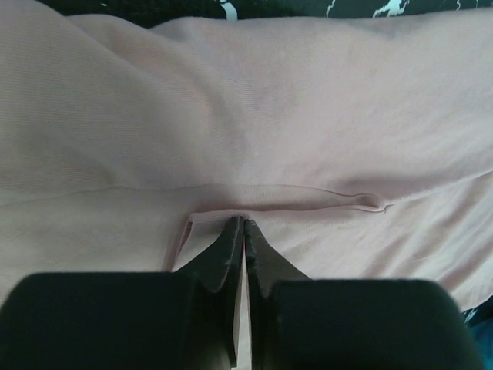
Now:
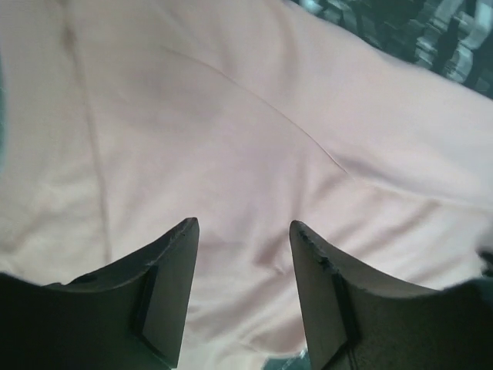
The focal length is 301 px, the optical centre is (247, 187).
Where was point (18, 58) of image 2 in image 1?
out of view
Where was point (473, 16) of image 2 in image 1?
out of view
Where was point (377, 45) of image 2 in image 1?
out of view
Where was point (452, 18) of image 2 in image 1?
out of view
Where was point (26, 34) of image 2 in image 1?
out of view
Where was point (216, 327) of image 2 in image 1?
out of view
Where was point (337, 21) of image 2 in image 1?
out of view
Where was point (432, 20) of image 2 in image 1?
out of view
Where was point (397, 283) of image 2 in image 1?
on the gripper
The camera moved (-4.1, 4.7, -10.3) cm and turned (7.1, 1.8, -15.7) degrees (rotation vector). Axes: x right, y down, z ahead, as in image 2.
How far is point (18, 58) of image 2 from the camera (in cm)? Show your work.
Same point in image 1: out of view, so can't triangulate
Estimated depth ~ 16.3 cm
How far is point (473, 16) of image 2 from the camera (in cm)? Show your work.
Same point in image 1: out of view, so can't triangulate
Estimated depth ~ 27.1 cm
